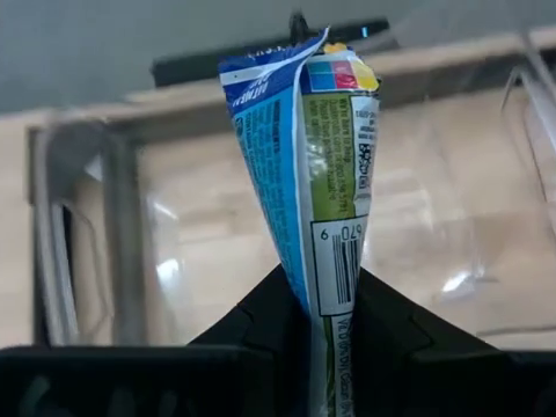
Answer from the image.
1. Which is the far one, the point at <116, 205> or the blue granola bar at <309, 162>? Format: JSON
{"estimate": "point at <116, 205>"}
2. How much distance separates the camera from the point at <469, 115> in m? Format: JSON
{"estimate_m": 0.283}
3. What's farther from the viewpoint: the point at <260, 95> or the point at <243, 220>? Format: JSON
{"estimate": "point at <243, 220>"}
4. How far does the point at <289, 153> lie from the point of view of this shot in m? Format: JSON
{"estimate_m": 0.074}
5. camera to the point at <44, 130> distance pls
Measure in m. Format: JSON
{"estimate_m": 0.286}
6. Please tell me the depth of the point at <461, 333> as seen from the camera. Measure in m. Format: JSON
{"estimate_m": 0.063}
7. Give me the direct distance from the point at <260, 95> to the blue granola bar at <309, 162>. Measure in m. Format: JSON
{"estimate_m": 0.018}
